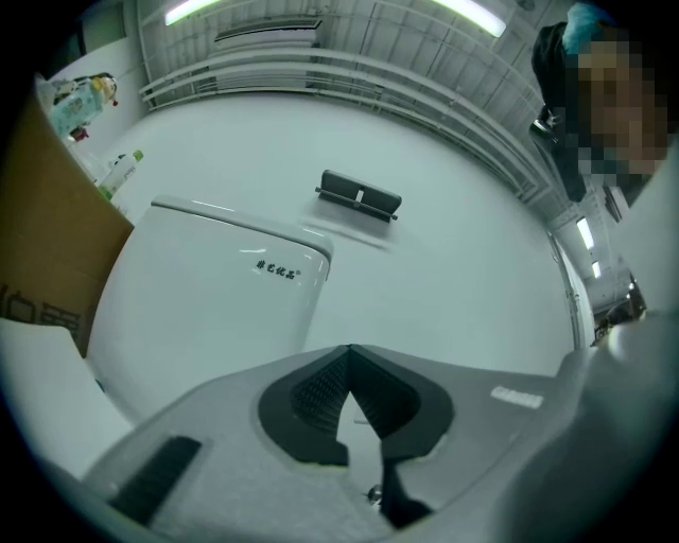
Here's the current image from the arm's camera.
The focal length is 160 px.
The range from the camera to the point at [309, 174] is 61 centimetres.
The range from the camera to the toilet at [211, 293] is 14 centimetres.
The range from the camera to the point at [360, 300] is 44 centimetres.
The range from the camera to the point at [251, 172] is 56 centimetres.
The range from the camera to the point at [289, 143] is 68 centimetres.
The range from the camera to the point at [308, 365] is 8 centimetres.
